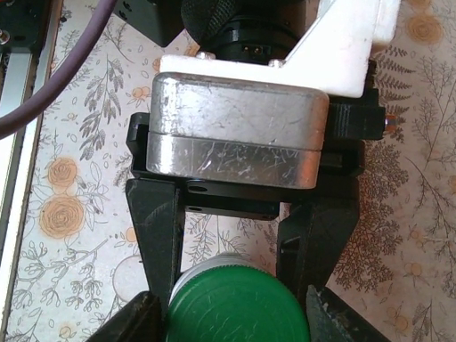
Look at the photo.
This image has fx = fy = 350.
Query: How much space is there between your fingertips and the green cap (cm)? Round it.
Result: 1 centimetre
